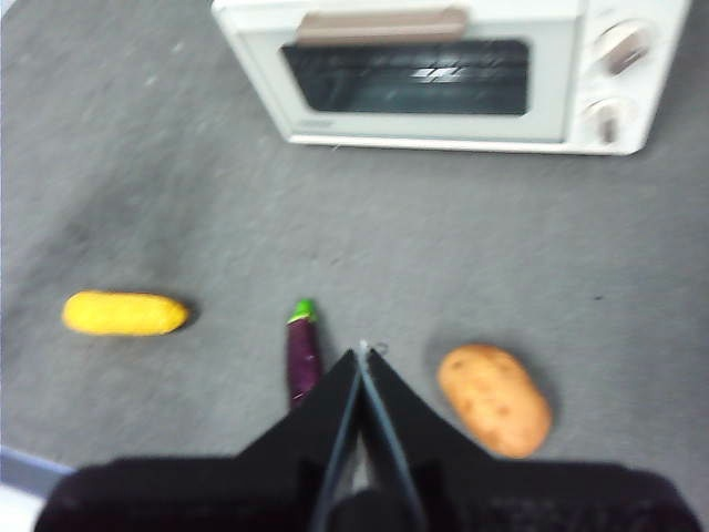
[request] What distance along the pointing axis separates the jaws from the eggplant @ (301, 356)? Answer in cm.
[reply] 26.5 centimeters.
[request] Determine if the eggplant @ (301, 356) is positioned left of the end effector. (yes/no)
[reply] Yes.
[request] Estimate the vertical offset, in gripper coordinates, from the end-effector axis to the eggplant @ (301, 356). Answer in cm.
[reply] 16.2 centimeters down.
